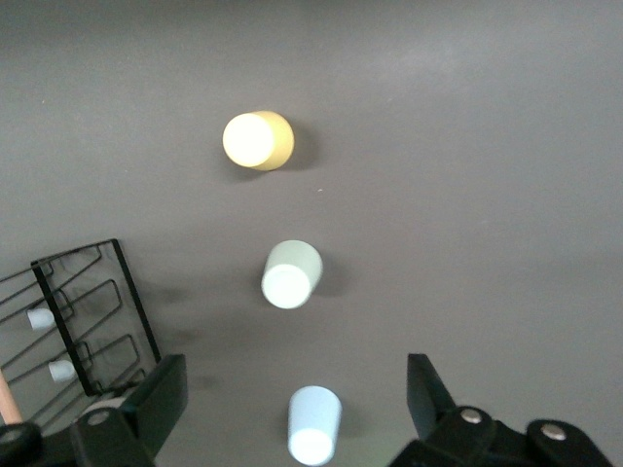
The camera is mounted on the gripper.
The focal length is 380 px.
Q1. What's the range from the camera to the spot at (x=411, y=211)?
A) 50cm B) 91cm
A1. A

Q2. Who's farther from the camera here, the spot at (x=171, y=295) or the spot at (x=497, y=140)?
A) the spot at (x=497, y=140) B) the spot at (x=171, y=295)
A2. B

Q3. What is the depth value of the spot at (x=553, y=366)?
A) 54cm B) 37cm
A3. A

